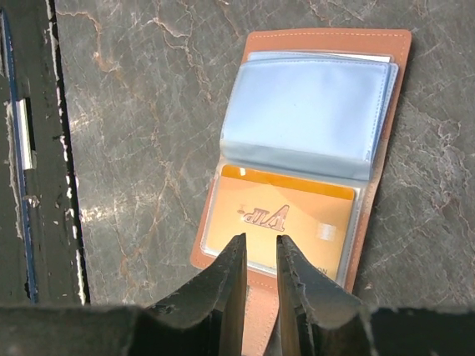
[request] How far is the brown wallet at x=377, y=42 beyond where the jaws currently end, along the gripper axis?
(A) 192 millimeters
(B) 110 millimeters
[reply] (B)
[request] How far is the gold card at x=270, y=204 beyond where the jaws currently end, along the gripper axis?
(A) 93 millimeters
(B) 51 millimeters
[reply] (B)
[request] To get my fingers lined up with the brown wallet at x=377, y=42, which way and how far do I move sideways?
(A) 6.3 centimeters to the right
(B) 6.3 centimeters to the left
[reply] (A)
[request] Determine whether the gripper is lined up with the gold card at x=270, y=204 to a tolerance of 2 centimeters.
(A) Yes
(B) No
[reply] (B)
